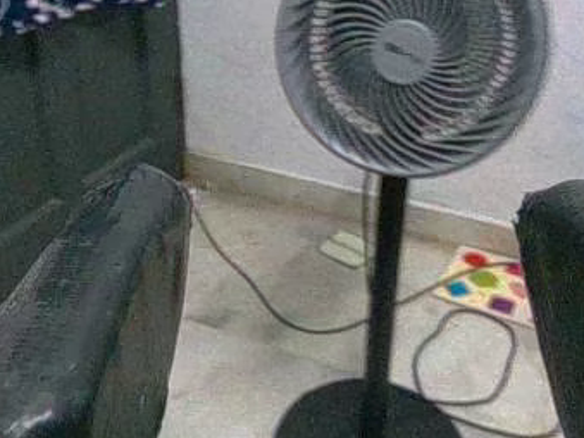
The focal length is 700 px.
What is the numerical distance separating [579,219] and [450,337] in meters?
1.209

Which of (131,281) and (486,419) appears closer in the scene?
(131,281)

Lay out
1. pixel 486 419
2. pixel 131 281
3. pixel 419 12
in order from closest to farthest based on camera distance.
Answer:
pixel 131 281 < pixel 419 12 < pixel 486 419

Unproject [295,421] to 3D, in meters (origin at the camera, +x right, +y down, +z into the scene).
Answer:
(0.005, 0.303, 1.071)

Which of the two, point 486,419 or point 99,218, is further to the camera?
point 486,419

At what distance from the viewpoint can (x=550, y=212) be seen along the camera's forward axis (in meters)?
0.093

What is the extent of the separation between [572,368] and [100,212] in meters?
0.058

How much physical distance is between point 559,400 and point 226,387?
1116mm

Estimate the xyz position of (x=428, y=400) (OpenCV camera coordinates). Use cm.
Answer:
(21.1, 28.1, 110.2)

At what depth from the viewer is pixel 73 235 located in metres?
0.075

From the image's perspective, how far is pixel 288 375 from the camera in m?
1.191

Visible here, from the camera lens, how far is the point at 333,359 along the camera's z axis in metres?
1.223

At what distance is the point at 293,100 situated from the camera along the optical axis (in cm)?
69.6

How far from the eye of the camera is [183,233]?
9.3 cm

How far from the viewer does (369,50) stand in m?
0.660

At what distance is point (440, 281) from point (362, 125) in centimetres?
76.0

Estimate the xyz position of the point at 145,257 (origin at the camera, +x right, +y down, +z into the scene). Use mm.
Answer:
(-15, 4, 73)

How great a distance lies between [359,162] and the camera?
69.7 centimetres

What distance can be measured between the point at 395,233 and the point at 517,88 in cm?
26.5

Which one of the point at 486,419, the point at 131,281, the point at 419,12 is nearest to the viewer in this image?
the point at 131,281

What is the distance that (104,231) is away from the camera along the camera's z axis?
0.247 ft

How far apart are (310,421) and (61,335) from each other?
1.052 meters

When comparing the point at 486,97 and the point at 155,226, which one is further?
the point at 486,97
